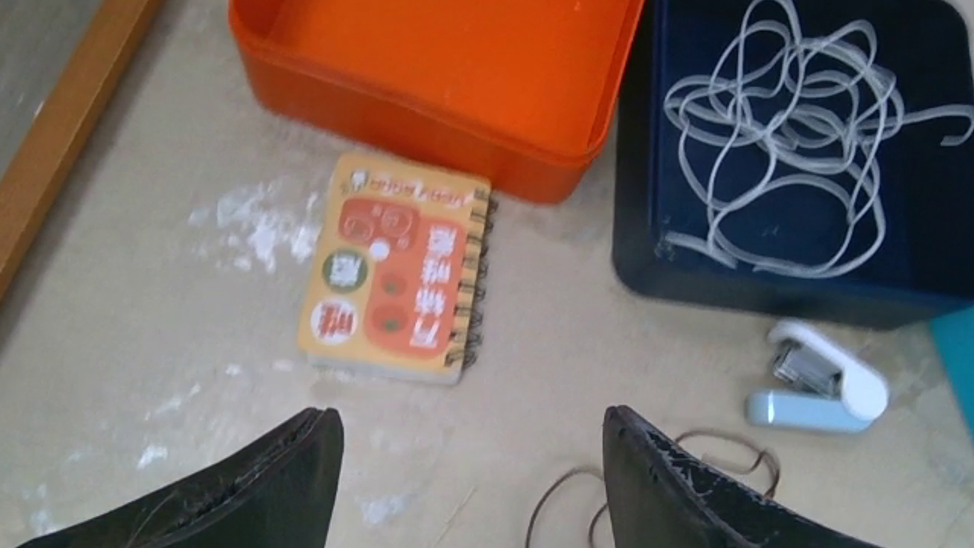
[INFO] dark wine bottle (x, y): Not in this picture.
[INFO] stapler position in the image: <816, 388>
[INFO] can see the empty orange tray: YES.
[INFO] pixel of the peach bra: Not in this picture.
[INFO] the small orange notebook aperture needed (cm): 8
